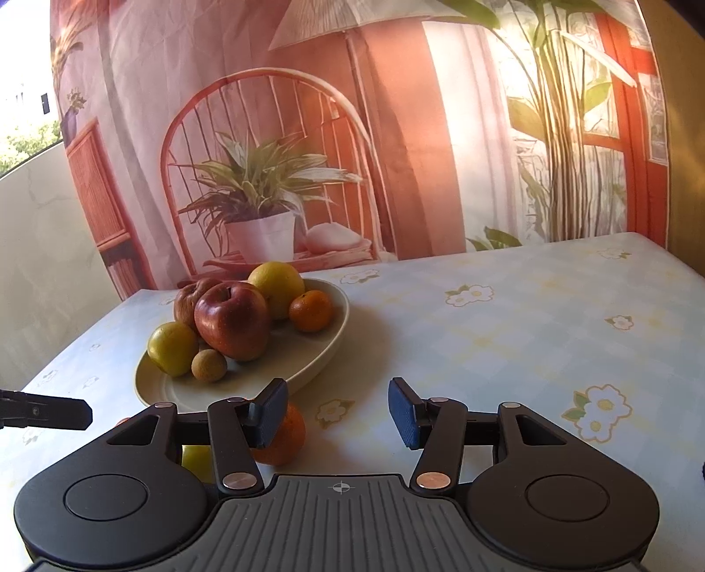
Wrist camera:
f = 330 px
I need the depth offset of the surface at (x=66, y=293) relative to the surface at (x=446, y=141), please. about 38.6 cm
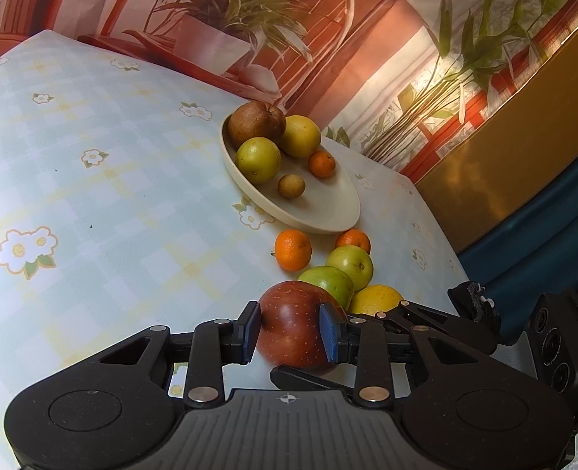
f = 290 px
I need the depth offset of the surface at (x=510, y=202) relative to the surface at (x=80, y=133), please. about 54.9 cm
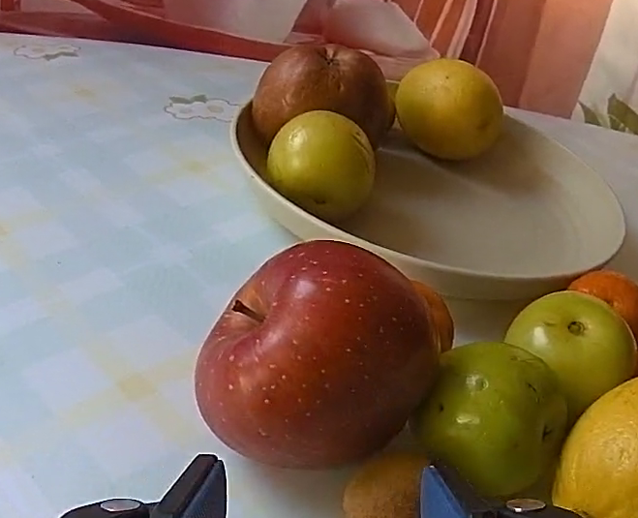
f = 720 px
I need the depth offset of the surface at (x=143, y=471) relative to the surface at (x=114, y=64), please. about -24.8 cm
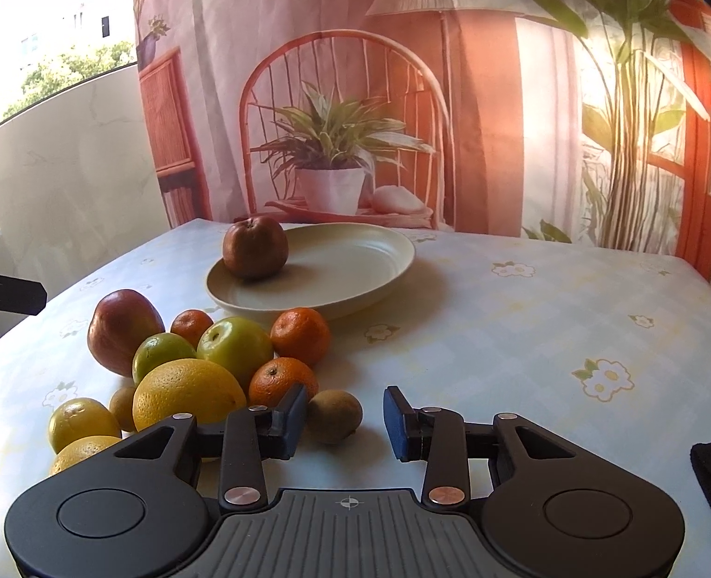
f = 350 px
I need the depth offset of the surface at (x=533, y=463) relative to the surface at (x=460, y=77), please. about -36.1 cm
